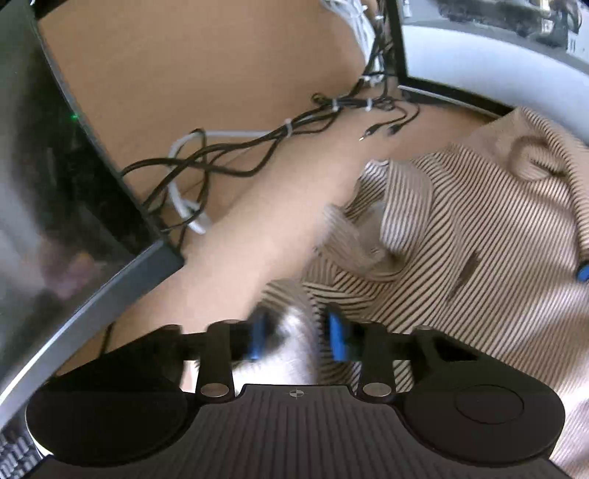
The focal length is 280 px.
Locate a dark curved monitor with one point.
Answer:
[55, 185]

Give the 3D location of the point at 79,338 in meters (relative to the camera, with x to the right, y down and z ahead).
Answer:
(-0.107, 0.048, 0.096)

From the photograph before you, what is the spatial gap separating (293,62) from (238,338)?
0.34 m

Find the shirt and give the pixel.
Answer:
(479, 239)

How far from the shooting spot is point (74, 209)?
3.15 inches

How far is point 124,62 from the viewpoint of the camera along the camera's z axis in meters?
0.19

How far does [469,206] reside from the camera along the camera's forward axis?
17.2 centimetres

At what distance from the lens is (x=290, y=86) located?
12.39 inches

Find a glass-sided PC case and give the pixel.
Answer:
(479,48)

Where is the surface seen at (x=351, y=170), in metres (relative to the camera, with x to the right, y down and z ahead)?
(0.052, -0.069, 0.260)

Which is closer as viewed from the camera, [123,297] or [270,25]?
[123,297]

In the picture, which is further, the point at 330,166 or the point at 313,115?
the point at 313,115

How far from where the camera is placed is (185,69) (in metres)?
0.23

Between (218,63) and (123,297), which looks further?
(218,63)

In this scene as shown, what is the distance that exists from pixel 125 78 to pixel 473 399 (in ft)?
1.08

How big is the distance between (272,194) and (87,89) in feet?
0.74

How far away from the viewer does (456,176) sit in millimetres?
187

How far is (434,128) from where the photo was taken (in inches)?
10.90

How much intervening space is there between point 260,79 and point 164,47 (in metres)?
0.12

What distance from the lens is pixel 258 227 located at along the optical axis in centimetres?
24.1
